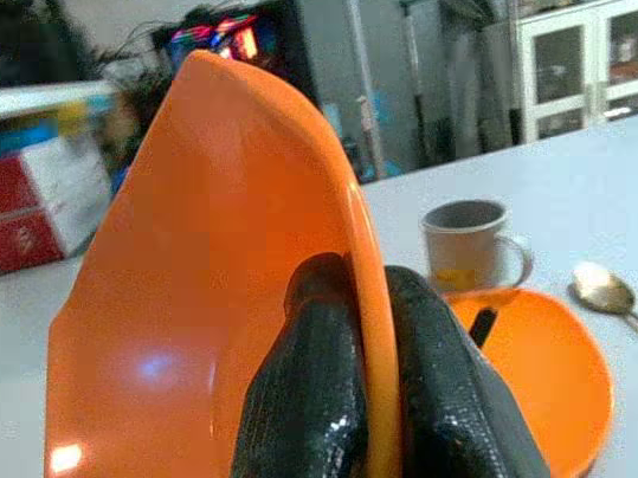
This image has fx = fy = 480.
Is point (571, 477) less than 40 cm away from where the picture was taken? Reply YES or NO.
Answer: YES
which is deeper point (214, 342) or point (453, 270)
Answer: point (453, 270)
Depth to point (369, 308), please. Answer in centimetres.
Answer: 7 cm
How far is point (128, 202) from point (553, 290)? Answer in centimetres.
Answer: 40 cm
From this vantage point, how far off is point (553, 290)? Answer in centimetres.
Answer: 44 cm
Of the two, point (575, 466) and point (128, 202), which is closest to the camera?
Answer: point (128, 202)
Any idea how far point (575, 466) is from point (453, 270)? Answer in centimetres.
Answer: 20 cm
